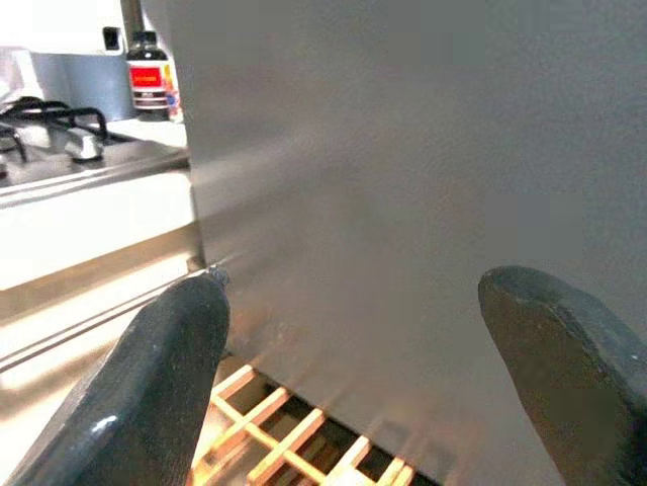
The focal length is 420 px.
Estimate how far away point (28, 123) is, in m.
0.474
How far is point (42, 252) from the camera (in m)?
0.290
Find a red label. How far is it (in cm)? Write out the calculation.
Location: (143, 76)
Edges: (130, 77), (162, 77)
Size in the image = 162 − 130 = 32 px
Actual size ≈ 4.5 cm
Depth = focal length × actual size ÷ size in the image = 420 × 4.5 ÷ 32 = 59.1 cm
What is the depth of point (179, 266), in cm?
39.1
